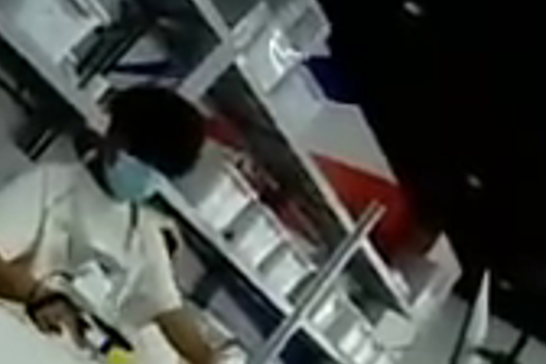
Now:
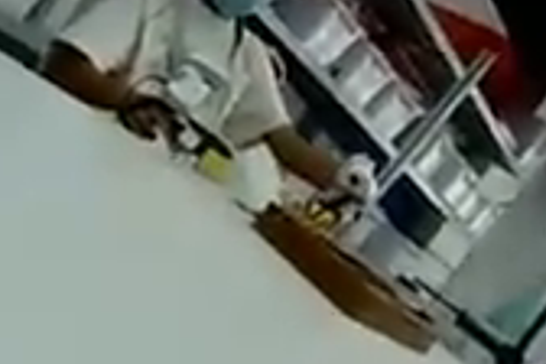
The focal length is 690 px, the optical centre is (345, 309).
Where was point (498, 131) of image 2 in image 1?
[391, 279]
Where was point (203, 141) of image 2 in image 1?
[108, 339]
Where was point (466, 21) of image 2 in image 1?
[355, 171]
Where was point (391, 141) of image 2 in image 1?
[285, 298]
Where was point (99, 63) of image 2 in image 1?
[4, 252]
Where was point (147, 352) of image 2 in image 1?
out of view
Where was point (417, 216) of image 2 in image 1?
out of view
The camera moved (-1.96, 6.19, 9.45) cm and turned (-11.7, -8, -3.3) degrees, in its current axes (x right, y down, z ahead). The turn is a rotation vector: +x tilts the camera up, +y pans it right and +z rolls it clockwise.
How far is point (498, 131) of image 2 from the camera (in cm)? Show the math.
In image 1: (391, 279)
Lens distortion: too large to triangulate
Estimated depth ≈ 398.4 cm
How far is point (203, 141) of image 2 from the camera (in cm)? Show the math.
In image 1: (108, 339)
Lens distortion: too large to triangulate
Estimated depth ≈ 112.1 cm
